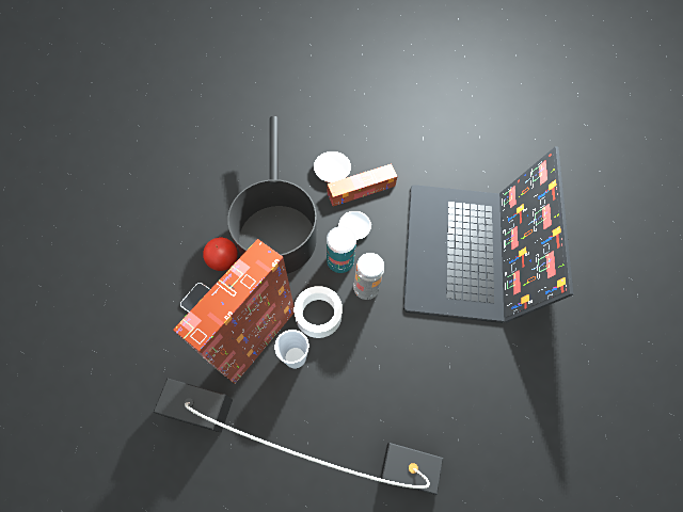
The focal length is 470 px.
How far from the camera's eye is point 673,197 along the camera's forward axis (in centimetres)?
125.1

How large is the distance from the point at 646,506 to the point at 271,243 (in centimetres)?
96.9

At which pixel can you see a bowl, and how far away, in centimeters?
(356, 223), 119.4 centimeters

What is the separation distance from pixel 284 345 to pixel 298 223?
32.5 cm

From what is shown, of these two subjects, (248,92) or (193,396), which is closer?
(193,396)

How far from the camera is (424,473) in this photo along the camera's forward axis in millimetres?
926

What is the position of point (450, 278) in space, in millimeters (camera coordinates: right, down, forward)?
(260, 55, 1127)

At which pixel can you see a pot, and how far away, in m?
(275,214), 1.200 m

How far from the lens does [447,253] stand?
1155 millimetres

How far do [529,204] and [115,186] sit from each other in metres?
1.031

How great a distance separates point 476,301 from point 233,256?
1.890ft

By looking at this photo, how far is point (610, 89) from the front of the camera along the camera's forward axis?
1405 millimetres

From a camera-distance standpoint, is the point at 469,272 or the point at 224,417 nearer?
the point at 224,417

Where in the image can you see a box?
(240, 312)

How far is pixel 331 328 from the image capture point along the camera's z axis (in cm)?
103.5

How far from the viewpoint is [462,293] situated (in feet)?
3.651

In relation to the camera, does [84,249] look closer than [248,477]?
No

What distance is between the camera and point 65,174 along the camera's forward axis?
124.2cm

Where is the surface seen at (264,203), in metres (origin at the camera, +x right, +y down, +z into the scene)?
(-0.194, -0.132, 1.187)

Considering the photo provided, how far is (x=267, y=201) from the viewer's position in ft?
3.880
